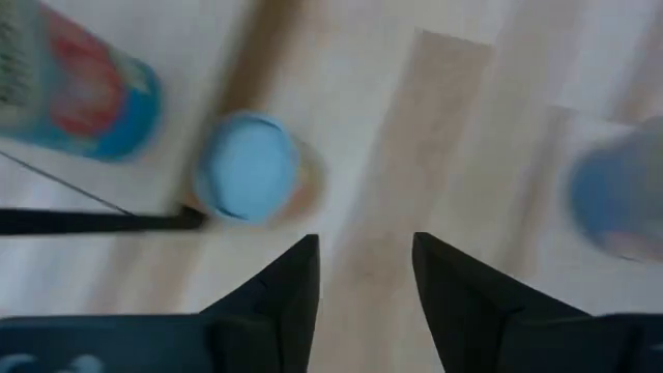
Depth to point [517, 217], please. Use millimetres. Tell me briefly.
Roughly 194 mm.
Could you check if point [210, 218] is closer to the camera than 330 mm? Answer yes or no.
Yes
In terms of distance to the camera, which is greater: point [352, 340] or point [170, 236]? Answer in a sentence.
Point [170, 236] sits farther back.
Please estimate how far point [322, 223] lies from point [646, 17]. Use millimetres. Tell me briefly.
Somewhere around 225 mm.
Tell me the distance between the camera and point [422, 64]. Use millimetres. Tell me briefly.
Depth: 216 mm.
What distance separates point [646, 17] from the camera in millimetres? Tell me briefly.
192 mm.
